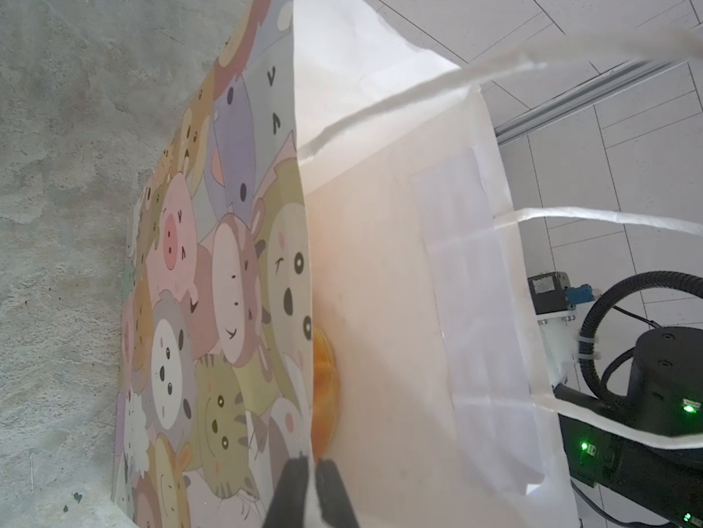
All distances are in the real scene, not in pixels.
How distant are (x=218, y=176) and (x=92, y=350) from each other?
0.722ft

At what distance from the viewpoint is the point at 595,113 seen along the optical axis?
0.812 m

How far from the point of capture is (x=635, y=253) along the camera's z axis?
75.5cm

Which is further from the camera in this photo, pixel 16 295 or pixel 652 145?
pixel 652 145

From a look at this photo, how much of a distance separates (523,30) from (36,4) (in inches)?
26.05

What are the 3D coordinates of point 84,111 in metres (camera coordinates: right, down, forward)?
(-0.232, -0.123, 0.303)

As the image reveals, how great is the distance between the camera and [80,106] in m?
0.302

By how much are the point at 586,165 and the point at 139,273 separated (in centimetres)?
85.5

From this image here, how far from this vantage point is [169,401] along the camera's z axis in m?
0.180

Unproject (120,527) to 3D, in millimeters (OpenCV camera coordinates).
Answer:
(-173, 183, 271)

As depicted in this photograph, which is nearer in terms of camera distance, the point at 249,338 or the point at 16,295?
the point at 249,338

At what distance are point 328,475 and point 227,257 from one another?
81 mm

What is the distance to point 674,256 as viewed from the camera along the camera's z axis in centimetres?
71.8

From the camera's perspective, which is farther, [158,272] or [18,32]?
[18,32]

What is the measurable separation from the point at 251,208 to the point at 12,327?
246mm

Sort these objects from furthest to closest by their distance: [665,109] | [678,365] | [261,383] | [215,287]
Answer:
1. [665,109]
2. [678,365]
3. [215,287]
4. [261,383]

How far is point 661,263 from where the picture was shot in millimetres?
729

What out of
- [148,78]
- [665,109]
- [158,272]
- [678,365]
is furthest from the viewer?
[665,109]

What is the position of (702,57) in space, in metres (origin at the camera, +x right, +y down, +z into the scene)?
(0.570, -0.319, 0.694)

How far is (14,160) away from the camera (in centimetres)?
26.3

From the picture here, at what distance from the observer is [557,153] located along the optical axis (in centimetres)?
85.8

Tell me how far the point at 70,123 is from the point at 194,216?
229 millimetres

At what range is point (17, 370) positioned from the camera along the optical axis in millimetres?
244
